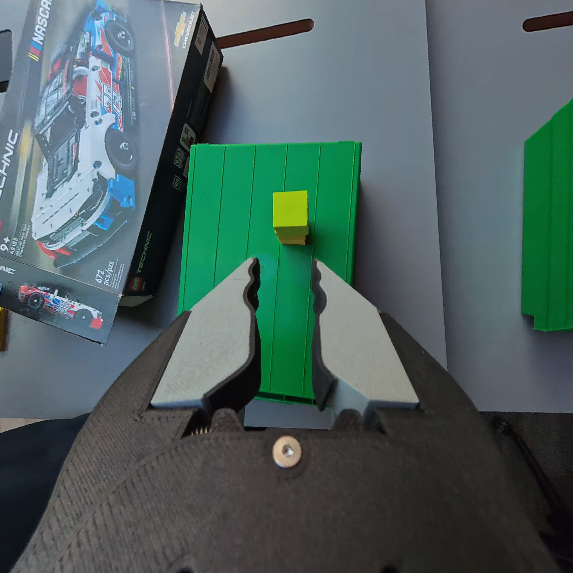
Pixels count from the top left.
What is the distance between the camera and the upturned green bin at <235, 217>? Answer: Seen from the camera, the upturned green bin at <235, 217> lies at a depth of 25.8 centimeters.
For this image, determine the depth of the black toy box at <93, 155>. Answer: The black toy box at <93, 155> sits 32.5 centimeters from the camera.
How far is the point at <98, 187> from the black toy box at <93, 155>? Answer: Between the point at <98, 187> and the black toy box at <93, 155>, the distance is 4.6 centimeters.
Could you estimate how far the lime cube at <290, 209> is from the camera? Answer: Seen from the camera, the lime cube at <290, 209> lies at a depth of 17.5 centimeters.
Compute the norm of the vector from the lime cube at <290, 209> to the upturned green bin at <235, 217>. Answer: Measured in 3D, the distance from the lime cube at <290, 209> to the upturned green bin at <235, 217> is 10.3 centimeters.
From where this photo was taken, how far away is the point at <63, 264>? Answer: The point at <63, 264> lies at roughly 32.6 centimeters from the camera.
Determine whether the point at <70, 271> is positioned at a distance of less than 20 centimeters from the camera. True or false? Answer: false
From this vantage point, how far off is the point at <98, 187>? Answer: The estimated depth of the point at <98, 187> from the camera is 32.2 centimeters.
